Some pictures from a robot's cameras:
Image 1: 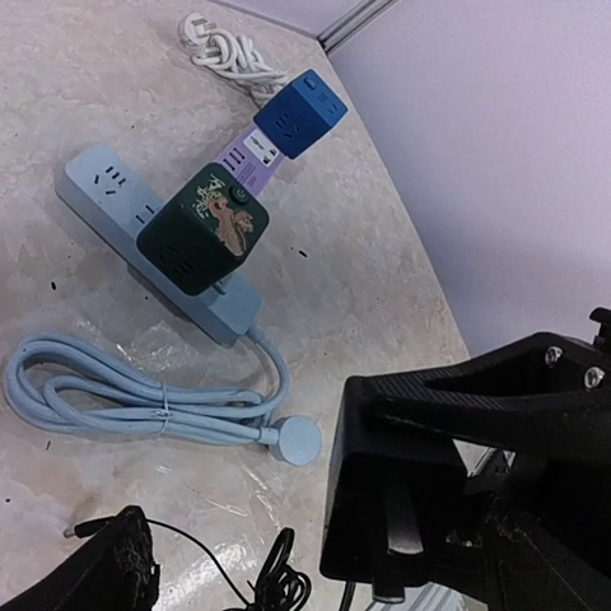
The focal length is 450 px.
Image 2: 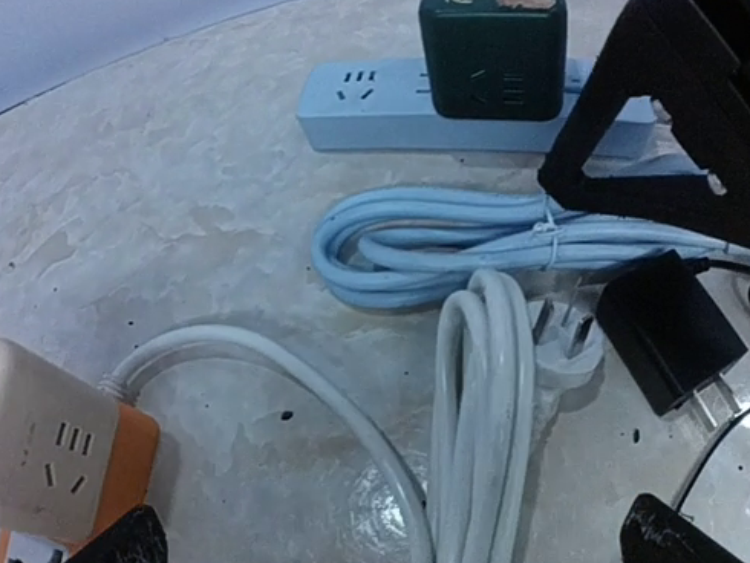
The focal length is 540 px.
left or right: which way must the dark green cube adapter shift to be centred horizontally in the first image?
Right.

